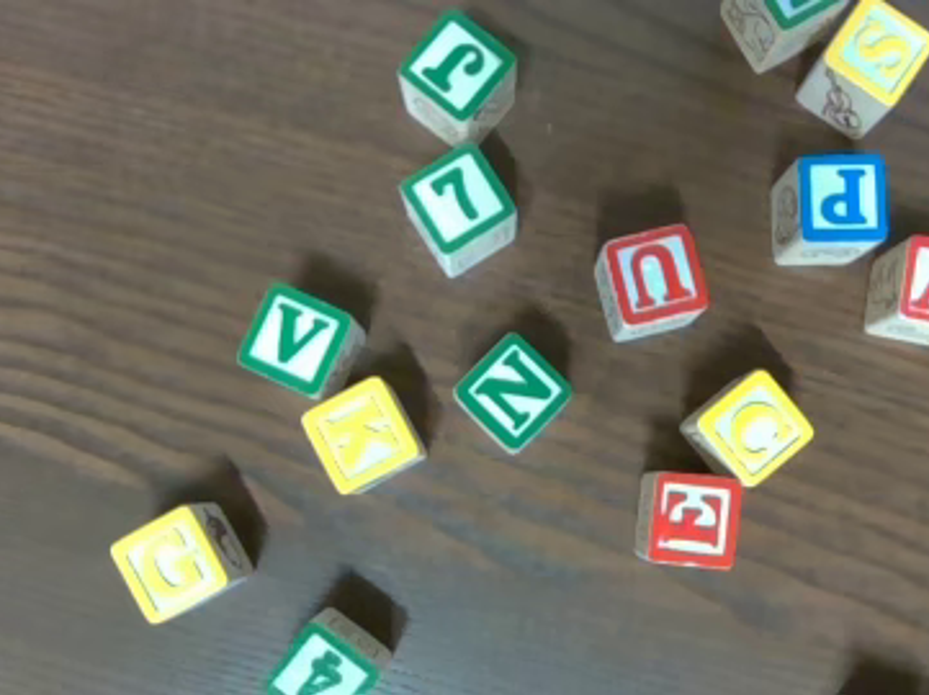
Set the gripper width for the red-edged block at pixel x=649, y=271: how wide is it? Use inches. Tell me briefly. The red-edged block at pixel x=649, y=271 measures 1.4in across.
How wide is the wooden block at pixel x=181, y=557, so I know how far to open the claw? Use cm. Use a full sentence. The estimated width of the wooden block at pixel x=181, y=557 is 3.7cm.
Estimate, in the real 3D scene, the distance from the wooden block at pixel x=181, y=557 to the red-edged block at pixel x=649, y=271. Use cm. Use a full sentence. The distance of the wooden block at pixel x=181, y=557 from the red-edged block at pixel x=649, y=271 is about 18.2cm.
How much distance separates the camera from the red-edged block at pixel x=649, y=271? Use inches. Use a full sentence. From the lens, the red-edged block at pixel x=649, y=271 is about 11.0in away.
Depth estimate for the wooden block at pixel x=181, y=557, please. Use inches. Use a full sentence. From the lens, the wooden block at pixel x=181, y=557 is about 10.8in away.
